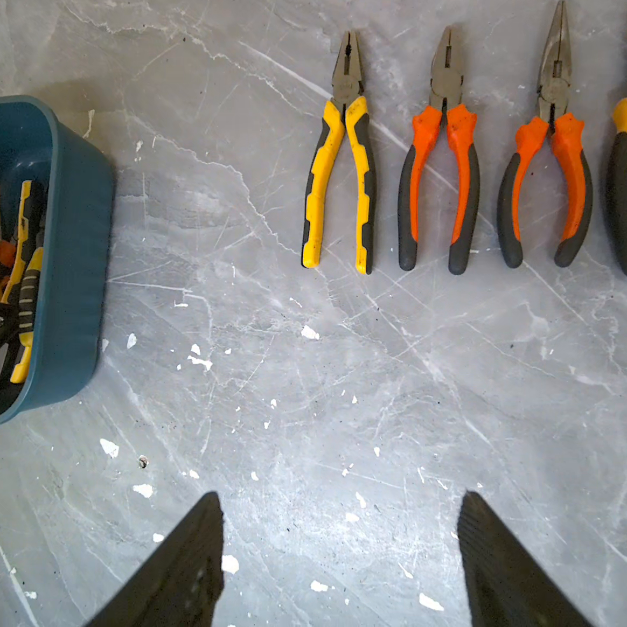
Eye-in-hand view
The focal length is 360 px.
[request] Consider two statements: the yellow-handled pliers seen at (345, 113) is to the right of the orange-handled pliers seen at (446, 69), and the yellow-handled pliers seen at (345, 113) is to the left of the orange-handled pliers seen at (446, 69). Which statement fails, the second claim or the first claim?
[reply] The first claim.
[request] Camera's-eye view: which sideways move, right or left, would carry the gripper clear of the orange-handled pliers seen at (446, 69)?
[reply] Left.
